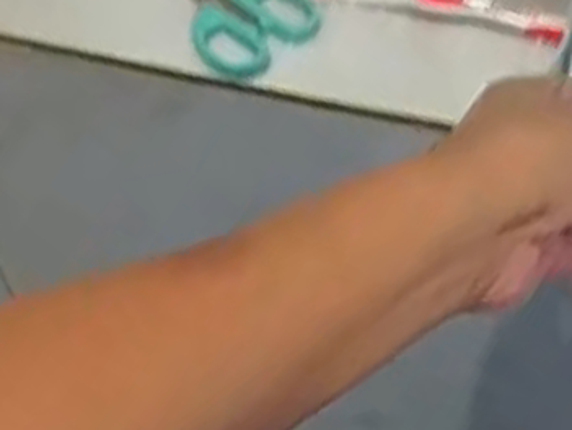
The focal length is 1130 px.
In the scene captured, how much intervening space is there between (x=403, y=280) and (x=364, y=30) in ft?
1.02

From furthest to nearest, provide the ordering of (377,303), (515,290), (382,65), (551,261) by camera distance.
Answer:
(382,65)
(551,261)
(515,290)
(377,303)

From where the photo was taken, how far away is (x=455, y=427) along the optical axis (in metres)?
0.80

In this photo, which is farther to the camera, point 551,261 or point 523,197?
point 551,261

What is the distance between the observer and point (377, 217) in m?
0.30

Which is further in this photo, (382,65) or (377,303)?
(382,65)

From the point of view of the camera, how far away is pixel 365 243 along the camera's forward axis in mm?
300

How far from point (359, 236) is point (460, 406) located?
503 mm

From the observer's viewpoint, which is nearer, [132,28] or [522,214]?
[522,214]

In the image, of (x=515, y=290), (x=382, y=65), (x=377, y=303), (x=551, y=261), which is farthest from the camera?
(x=382, y=65)

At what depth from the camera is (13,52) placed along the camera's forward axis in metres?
0.63

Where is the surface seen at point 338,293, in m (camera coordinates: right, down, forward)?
(0.013, 0.020, 0.292)

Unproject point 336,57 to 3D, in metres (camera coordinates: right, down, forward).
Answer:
(0.026, -0.082, 0.591)

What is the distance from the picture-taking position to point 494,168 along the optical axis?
0.33 meters

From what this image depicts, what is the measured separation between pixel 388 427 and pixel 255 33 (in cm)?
38.4

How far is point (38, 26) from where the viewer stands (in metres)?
0.62

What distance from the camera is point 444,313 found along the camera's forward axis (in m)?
0.33

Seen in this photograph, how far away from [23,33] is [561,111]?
0.35 m

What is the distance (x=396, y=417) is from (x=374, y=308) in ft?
1.83

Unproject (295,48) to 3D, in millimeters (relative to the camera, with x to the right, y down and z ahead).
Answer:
(5, -86, 587)

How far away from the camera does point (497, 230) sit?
1.071 ft

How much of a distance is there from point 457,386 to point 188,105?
28.4 centimetres

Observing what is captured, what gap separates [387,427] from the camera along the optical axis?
0.85 m
